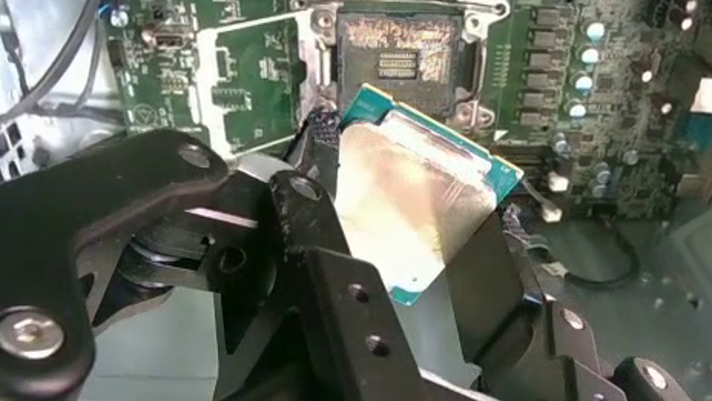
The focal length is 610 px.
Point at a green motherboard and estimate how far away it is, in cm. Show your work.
Position in the image: (527, 2)
Edge pixels: (109, 40), (694, 40)
Apparent size = 694 - 109 = 585 px
Real size ≈ 28.3 cm
Depth = focal length × real size / apparent size = 610 × 28.3 / 585 = 29.5 cm
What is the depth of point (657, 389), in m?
0.106
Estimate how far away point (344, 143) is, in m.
0.139
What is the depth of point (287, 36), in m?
0.295
